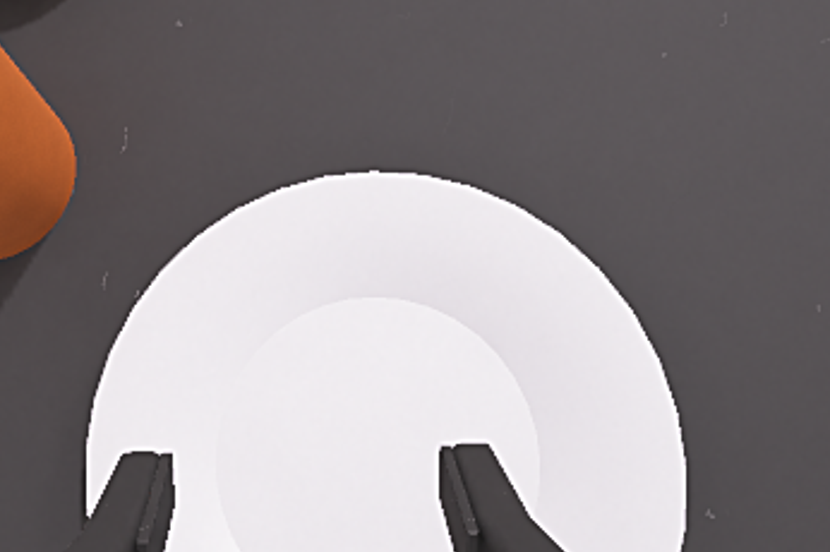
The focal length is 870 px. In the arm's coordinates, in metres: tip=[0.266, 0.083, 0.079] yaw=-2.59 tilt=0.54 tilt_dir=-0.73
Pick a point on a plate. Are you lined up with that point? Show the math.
Plate: at (346, 423)
Going straight down, the gripper lands at: (357, 462)
Error right in the image ≈ -0.002 m
Error up in the image ≈ 0.012 m
Image right, in the arm's axes = (cos(yaw), sin(yaw)) = (cos(-2.59), sin(-2.59)) = (-0.852, -0.524)
Image up, in the arm's axes = (-sin(yaw), cos(yaw)) = (0.524, -0.852)
Move = error right × image right + error up × image up = -0.002 × (-0.852, -0.524) + 0.012 × (0.524, -0.852) = (0.008, -0.009) m
Target = tip + move = (0.266, 0.083) + (0.008, -0.009) = (0.274, 0.074) m
Length of the move = √(0.008² + (-0.009)²) = 0.012 m
Lined up (within 0.02 m)? 0.012 < 0.02, so yes
